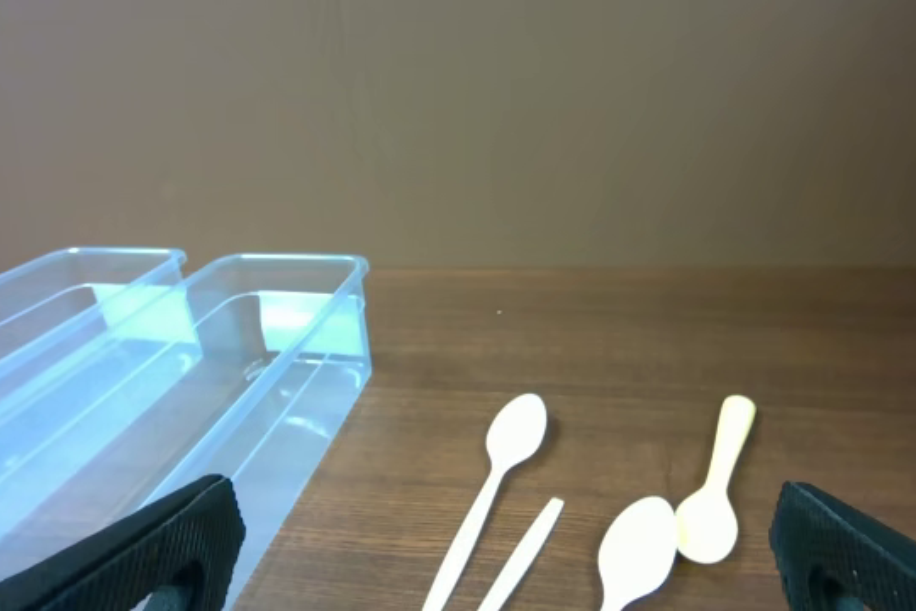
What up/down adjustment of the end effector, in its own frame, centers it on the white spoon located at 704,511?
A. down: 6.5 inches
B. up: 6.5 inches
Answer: A
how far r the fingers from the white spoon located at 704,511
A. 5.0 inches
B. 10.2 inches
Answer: B
